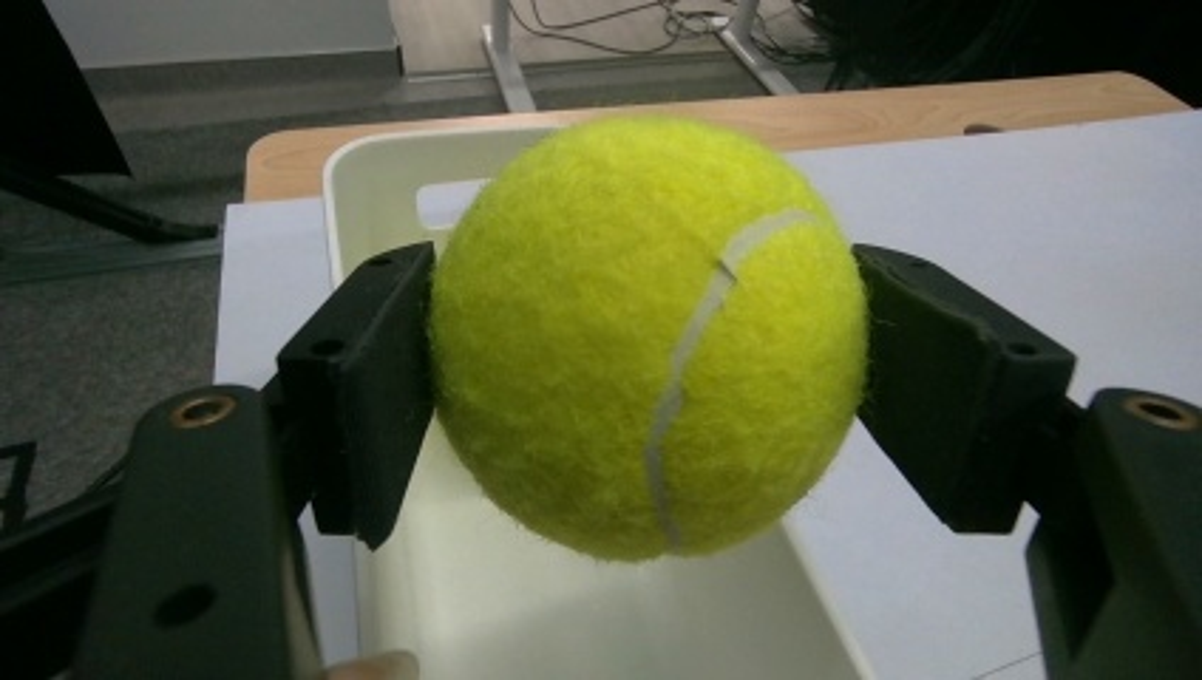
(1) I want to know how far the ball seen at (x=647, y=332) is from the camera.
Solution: 0.063 meters
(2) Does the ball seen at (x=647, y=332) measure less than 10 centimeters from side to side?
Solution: yes
